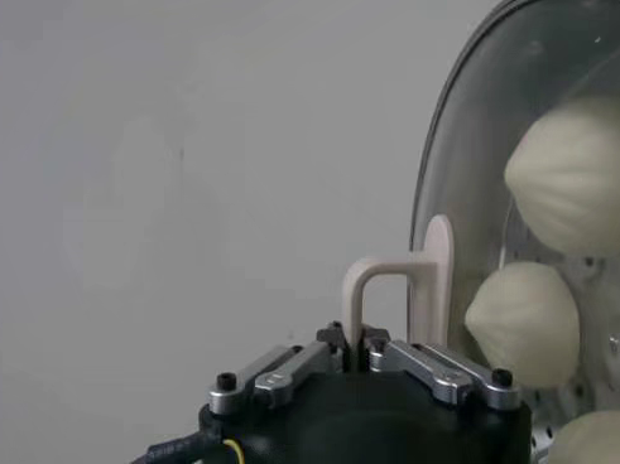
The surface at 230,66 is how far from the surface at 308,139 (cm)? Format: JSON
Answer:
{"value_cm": 12.5}
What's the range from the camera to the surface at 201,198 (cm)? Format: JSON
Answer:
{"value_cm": 51.1}
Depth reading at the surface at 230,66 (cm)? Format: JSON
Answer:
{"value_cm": 49.6}
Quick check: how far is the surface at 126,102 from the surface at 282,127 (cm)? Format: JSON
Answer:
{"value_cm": 18.3}
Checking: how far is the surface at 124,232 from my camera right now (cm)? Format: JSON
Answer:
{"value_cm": 51.2}
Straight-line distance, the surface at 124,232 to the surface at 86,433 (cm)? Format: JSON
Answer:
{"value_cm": 26.5}
